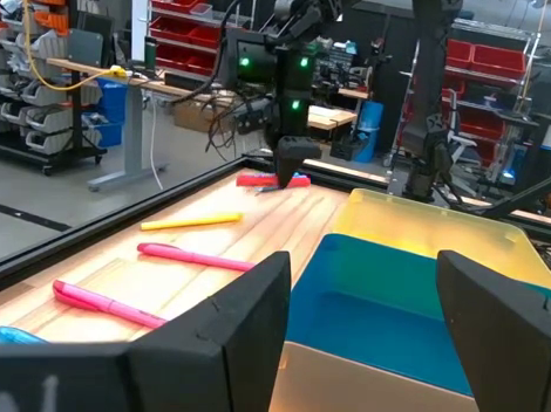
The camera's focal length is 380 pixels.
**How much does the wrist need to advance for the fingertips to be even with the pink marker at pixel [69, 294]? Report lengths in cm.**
Only counting the approach direction, the pink marker at pixel [69, 294] is forward of the fingertip plane by 19.0 centimeters.

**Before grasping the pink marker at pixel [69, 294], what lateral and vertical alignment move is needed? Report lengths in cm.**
In the wrist camera view, aligning the jaws with the pink marker at pixel [69, 294] takes a move of 24.5 centimeters to the left and 13.4 centimeters down.

